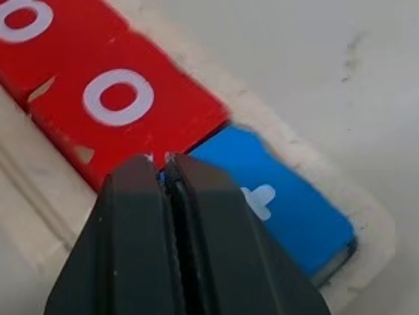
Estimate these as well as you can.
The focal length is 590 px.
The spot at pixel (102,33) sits 12.7 cm from the camera.
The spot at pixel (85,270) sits 6.9 cm from the camera.
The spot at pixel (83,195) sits 11.3 cm from the camera.
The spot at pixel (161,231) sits 7.2 cm from the camera.
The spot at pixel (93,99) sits 11.9 cm from the camera.
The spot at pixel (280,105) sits 14.0 cm from the camera.
